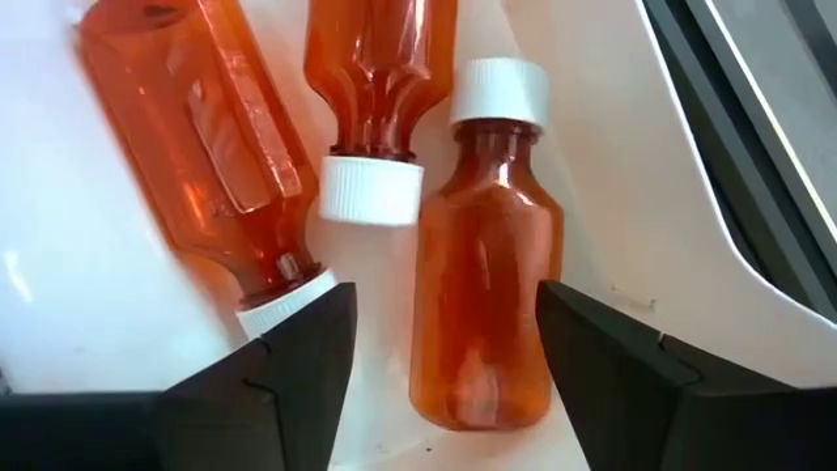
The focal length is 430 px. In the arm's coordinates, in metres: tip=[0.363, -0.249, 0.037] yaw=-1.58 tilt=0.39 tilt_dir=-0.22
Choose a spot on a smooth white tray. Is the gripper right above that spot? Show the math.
Smooth white tray: pixel (589, 172)
Where the gripper would land: (456, 306)
Gap right in the picture ~ 0.047 m
Gap up in the picture ~ 0.039 m
Picture right, in the arm's axes = (cos(yaw), sin(yaw)) = (cos(-1.58), sin(-1.58)) = (-0.009, -1.000)
Picture up, in the arm's axes = (-sin(yaw), cos(yaw)) = (1.000, -0.009)
Move = gap right * picture right + gap up * picture up = 0.047 * (-0.009, -1.000) + 0.039 * (1.000, -0.009) = (0.039, -0.047) m
Goal = tip + move = (0.363, -0.249) + (0.039, -0.047) = (0.402, -0.296) m
Length of the move = sqrt(0.039**2 + (-0.047)**2) = 0.061 m
Lined up (within 0.02 m)? 0.061 >= 0.02, so no
